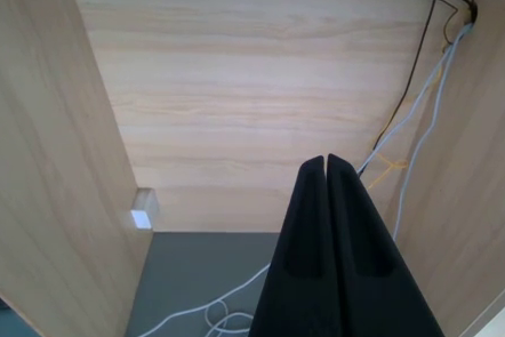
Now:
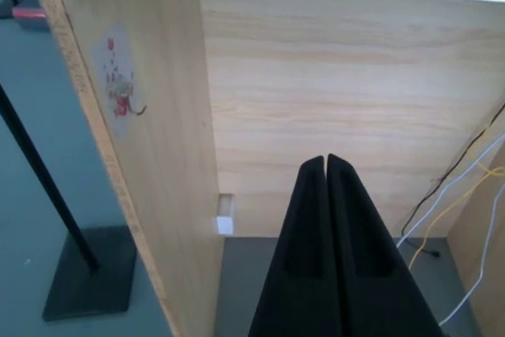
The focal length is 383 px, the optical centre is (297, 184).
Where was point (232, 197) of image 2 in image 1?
[150, 191]
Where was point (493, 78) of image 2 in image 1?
[387, 69]
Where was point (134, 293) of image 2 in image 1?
hidden
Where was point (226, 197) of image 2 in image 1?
[144, 191]
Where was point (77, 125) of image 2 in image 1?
hidden
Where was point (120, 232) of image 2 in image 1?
hidden
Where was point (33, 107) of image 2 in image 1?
out of view
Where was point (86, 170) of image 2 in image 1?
hidden
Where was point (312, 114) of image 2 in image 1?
[212, 107]
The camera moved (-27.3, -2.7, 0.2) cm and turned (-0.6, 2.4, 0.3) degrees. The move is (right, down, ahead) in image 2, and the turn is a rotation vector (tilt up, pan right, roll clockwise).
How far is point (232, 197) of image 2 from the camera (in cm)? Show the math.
Match in image 1: (150, 191)
Lens distortion: small
Corrected for the turn = (150, 191) rotated by (0.6, -2.4, -0.3) degrees = (131, 188)
Disparity in x = 131 − 232 = -101 px
Pixels from centre = 131 − 297 = -166 px
Depth = (focal length × move right − pixels from centre × move ahead) ÷ disparity = (383 × (-27.3) − (-166) × 0.2) ÷ (-101) = (-10455.9 − (-33.2)) ÷ (-101) = -10422.7 ÷ (-101) = 103.2 cm
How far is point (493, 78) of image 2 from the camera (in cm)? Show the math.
Match in image 1: (387, 69)
Lens distortion: small
Corrected for the turn = (387, 69) rotated by (0.6, -2.4, -0.3) degrees = (370, 65)
Disparity in x = 370 − 493 = -123 px
Pixels from centre = 370 − 297 = 73 px
Depth = (focal length × move right − pixels from centre × move ahead) ÷ disparity = (383 × (-27.3) − 73 × 0.2) ÷ (-123) = (-10455.9 − 14.6) ÷ (-123) = -10470.5 ÷ (-123) = 85.1 cm
